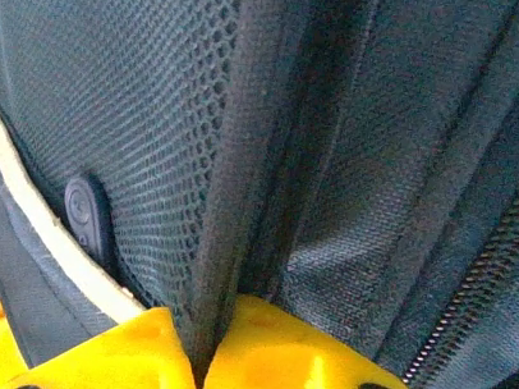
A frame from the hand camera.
The gripper lines up with the bag located at (340,164) by moving to the right.
Since the bag located at (340,164) won't move, the zipper teeth located at (482,291) must go to the left in the image to meet it.
The zipper teeth located at (482,291) is the target; the vertical direction the bag located at (340,164) needs to travel in the image is down.
